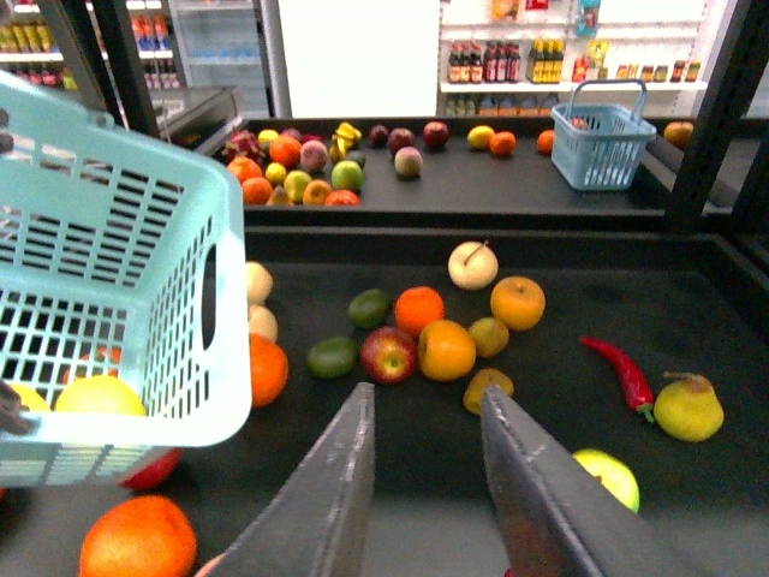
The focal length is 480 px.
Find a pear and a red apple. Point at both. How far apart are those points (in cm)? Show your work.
Pear: pixel (686, 406), depth: about 56.4 cm
Red apple: pixel (387, 355), depth: about 66.4 cm
Difference in the image plane: about 35.9 cm
Depth difference = 66.4 - 56.4 = 10.0 cm
Straight-line distance = sqrt(difference in the image plane^2 + depth difference^2) = sqrt(35.9^2 + 10.0^2) = 37.3 cm
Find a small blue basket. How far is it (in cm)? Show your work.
Location: (597, 144)
Opposite edges: (555, 135), (655, 135)
Apparent size = 655 - 555 = 100 px
Physical size: about 24.5 cm
Depth = focal length * physical size / apparent size = 480 * 24.5 / 100 = 117.6 cm
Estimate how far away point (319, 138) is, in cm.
158.9
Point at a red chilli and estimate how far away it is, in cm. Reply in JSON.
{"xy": [620, 370], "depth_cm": 67.4}
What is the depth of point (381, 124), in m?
1.64
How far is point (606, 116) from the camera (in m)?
1.35
